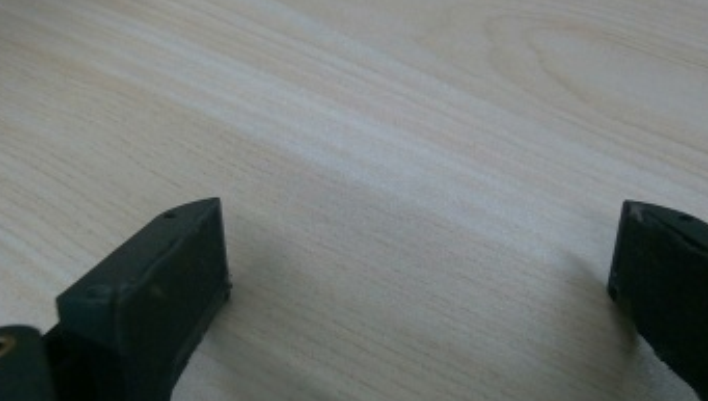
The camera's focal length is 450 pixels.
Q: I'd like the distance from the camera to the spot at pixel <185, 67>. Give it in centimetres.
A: 13.2
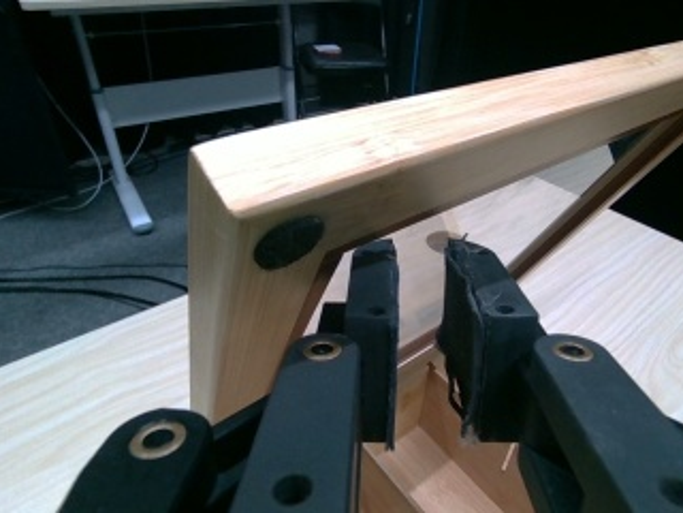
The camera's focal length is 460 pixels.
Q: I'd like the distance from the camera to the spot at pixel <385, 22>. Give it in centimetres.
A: 221.9
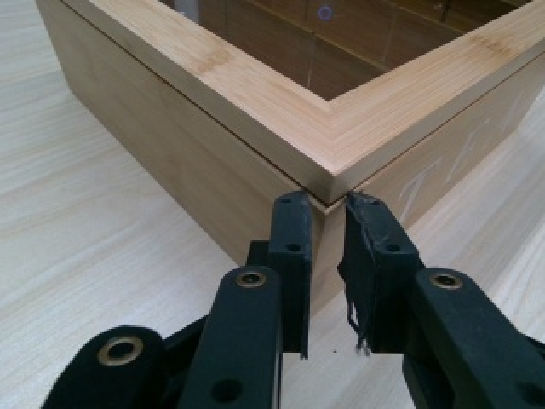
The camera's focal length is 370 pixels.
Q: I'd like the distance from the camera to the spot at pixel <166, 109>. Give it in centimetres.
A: 15.3
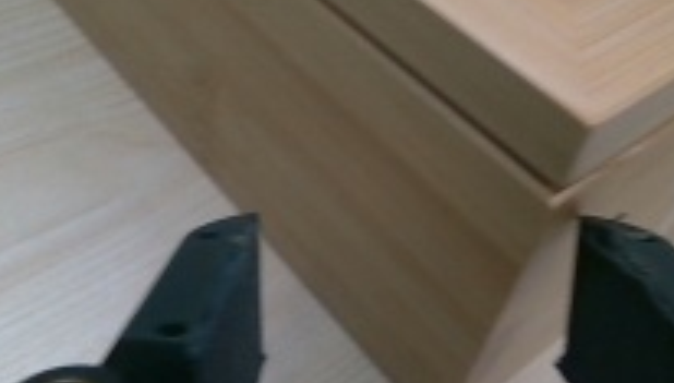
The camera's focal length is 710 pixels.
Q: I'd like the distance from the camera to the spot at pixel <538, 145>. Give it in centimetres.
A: 9.3
